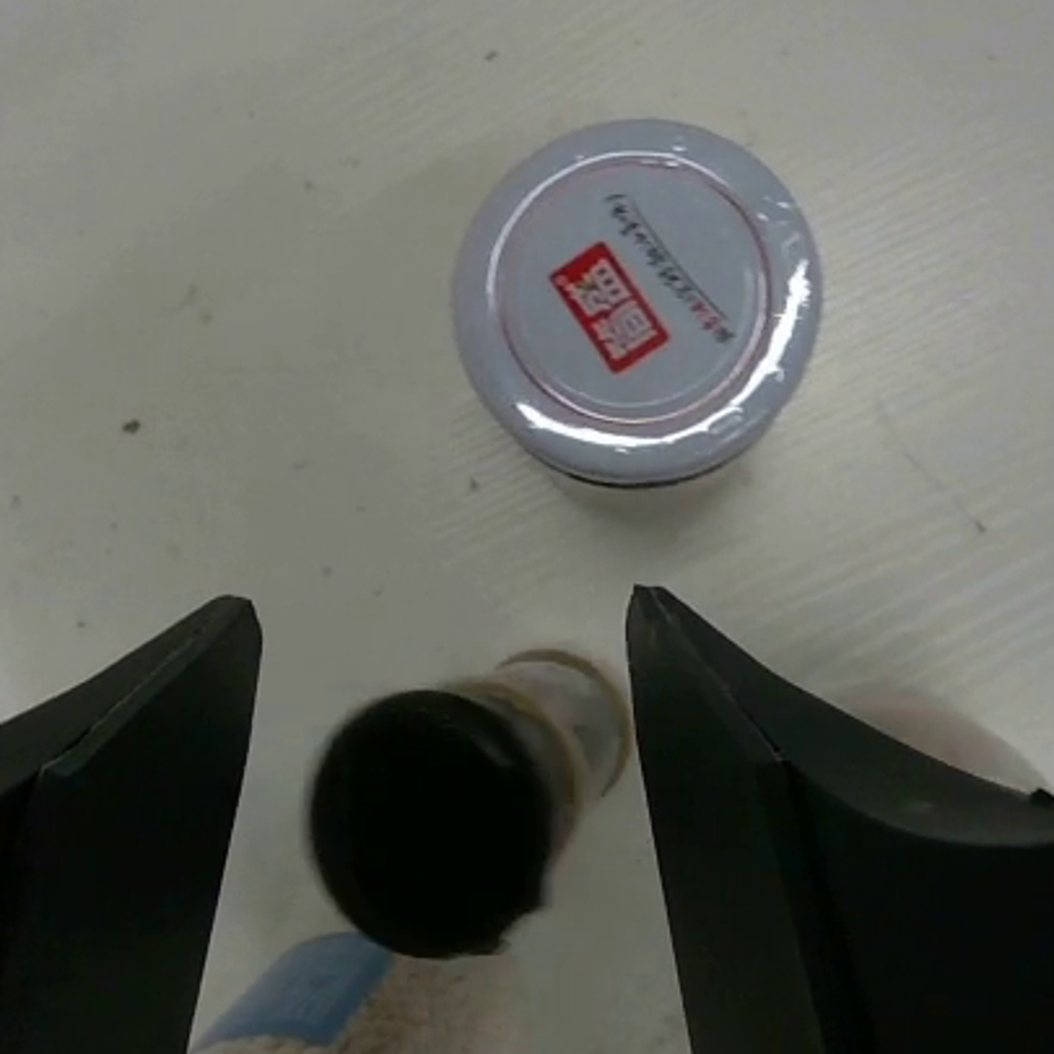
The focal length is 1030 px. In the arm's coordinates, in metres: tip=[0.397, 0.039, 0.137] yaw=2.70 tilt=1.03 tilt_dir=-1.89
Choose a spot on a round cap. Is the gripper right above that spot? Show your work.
Round cap: at (639, 279)
Where the gripper would land: (547, 621)
Error right in the picture ≈ 0.030 m
Error up in the picture ≈ 0.055 m
Picture right, in the arm's axes = (cos(yaw), sin(yaw)) = (cos(2.70), sin(2.70)) = (-0.904, 0.427)
Picture up, in the arm's axes = (-sin(yaw), cos(yaw)) = (-0.427, -0.904)
Move = error right × picture right + error up × picture up = 0.030 × (-0.904, 0.427) + 0.055 × (-0.427, -0.904) = (-0.051, -0.037) m
New position = tip + move = (0.397, 0.039) + (-0.051, -0.037) = (0.346, 0.002) m
Length of the move = √((-0.051)² + (-0.037)²) = 0.063 m
Lined up (within 0.02 m)? 0.063 ≥ 0.02, so no
